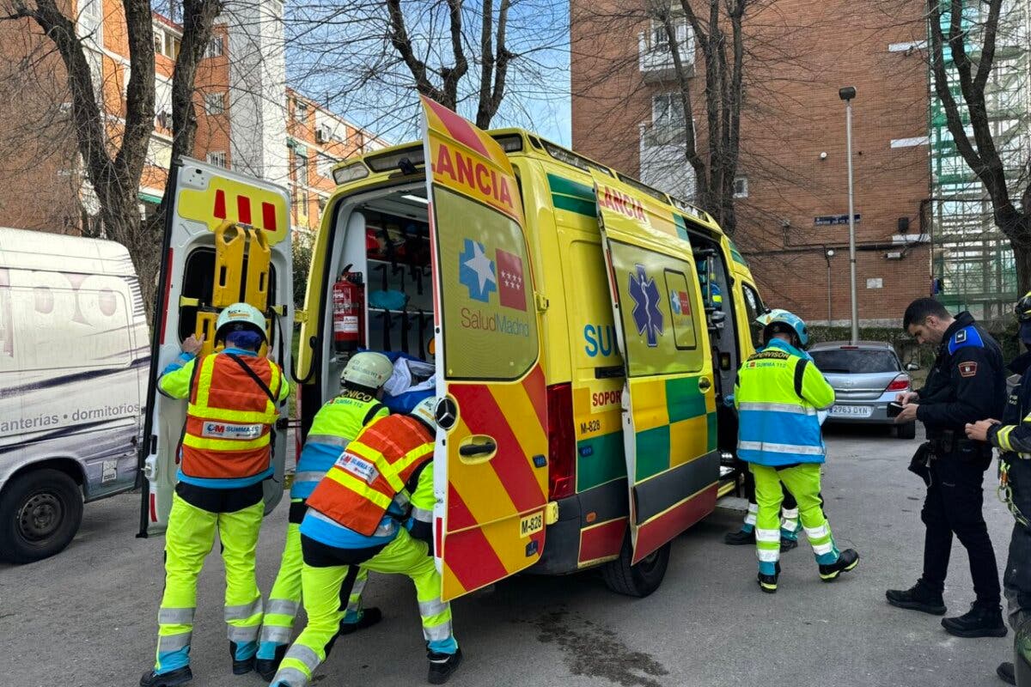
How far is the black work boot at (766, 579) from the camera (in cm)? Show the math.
Endpoints: (774, 563), (774, 593)
Actual size ≈ 18.1 cm
Size in the image = 593 − 563 = 30 px
Focal length ≈ 700 px
Distance from the camera = focal length × actual size ÷ size in the image = 700 × 18.1 ÷ 30 = 422.3 cm
